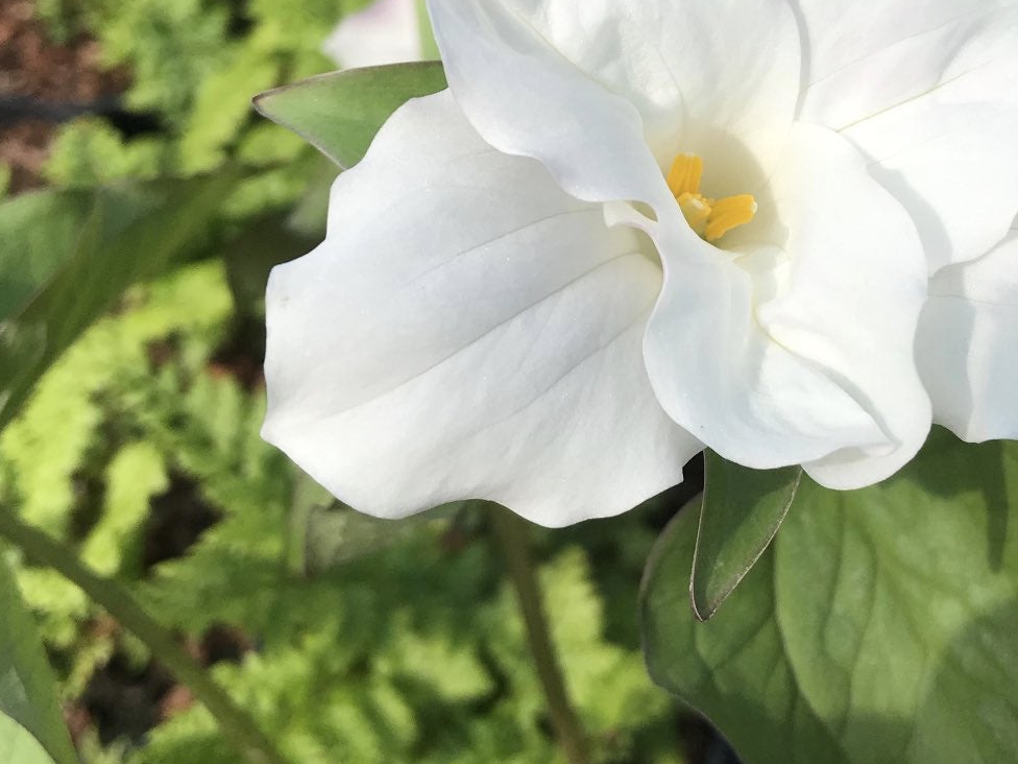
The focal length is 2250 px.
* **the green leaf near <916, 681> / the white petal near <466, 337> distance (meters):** 0.08
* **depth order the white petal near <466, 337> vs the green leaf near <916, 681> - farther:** green leaf
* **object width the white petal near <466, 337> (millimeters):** 41
